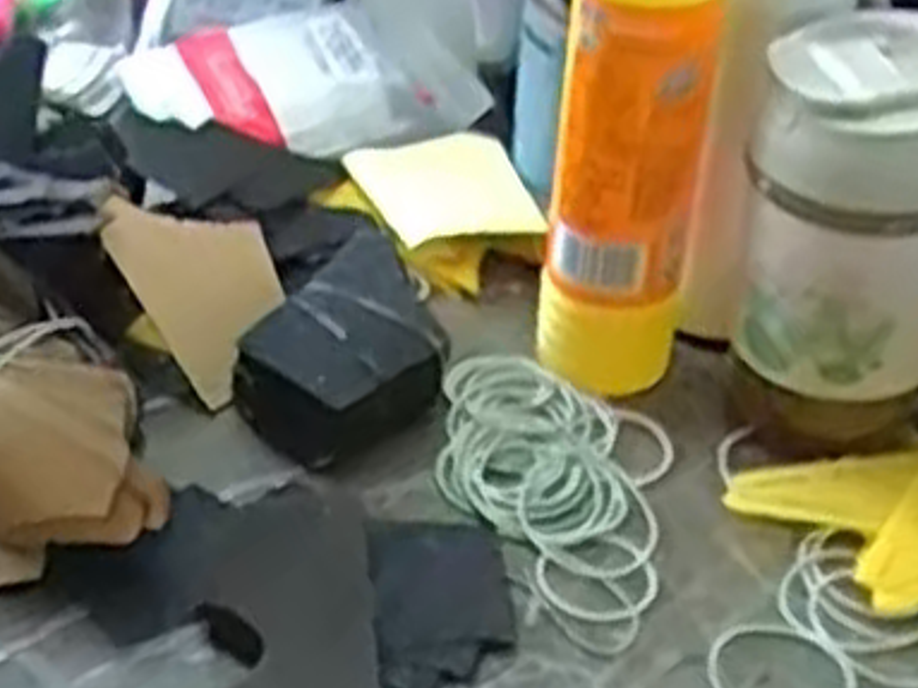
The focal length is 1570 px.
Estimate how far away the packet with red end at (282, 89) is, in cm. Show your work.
Endpoints: (142, 116), (452, 54)
Physical size ≈ 16.2 cm
Apparent size = √((452 - 142)² + (116 - 54)²) = 316 px
Depth = focal length × physical size / apparent size = 1570 × 16.2 / 316 = 80.5 cm
